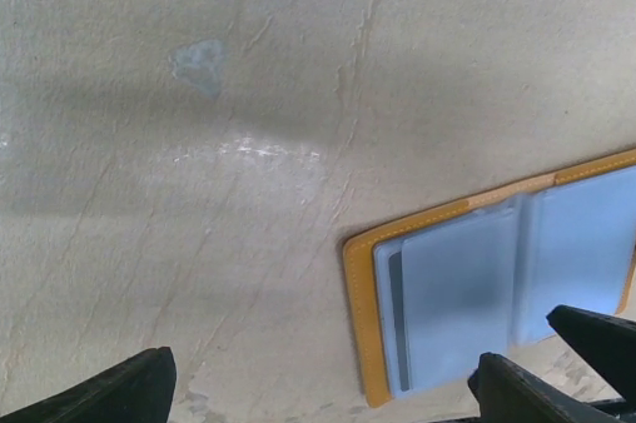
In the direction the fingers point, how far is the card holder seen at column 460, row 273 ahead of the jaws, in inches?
The card holder seen at column 460, row 273 is 3.2 inches ahead.
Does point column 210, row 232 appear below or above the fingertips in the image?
Point column 210, row 232 appears above the fingertips in the image.
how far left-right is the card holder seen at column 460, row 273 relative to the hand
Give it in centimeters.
About 5.7 centimeters to the right, I think.
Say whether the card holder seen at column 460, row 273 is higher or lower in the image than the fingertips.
In the image, the card holder seen at column 460, row 273 appears higher than the fingertips.
